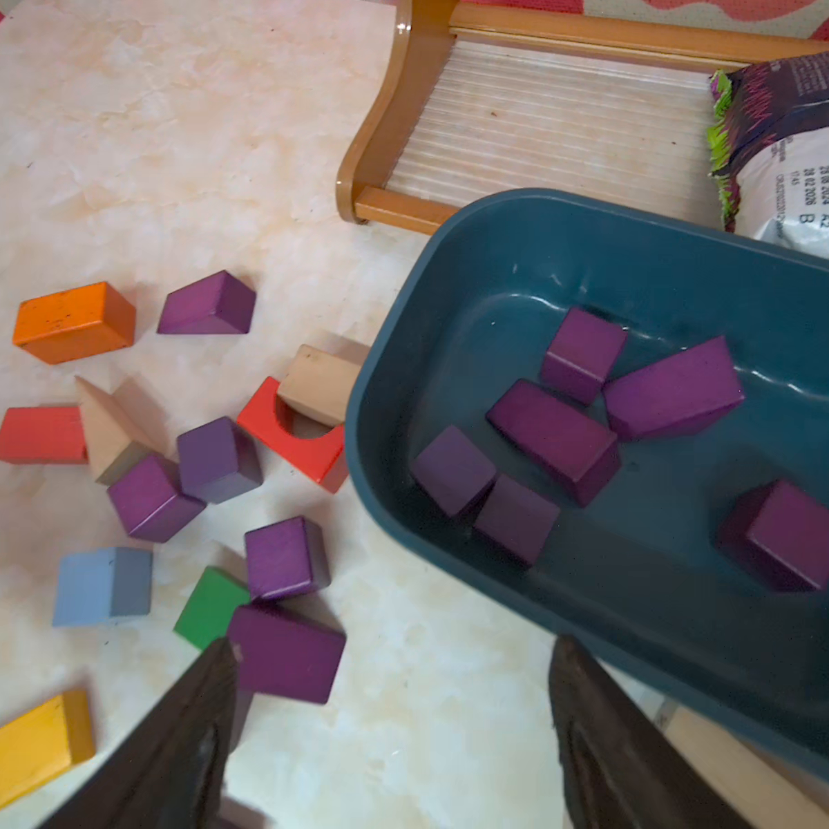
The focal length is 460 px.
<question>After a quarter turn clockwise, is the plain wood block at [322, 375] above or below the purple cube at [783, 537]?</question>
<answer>above</answer>
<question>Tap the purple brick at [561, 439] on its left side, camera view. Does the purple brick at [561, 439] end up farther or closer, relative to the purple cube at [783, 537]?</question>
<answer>closer</answer>
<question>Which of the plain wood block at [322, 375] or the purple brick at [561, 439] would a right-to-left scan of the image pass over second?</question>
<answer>the plain wood block</answer>
